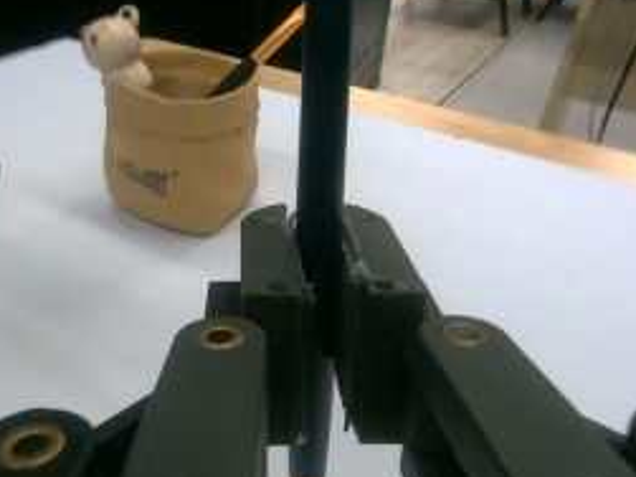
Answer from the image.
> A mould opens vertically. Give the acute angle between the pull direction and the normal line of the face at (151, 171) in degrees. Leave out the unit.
86
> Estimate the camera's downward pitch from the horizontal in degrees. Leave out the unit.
36
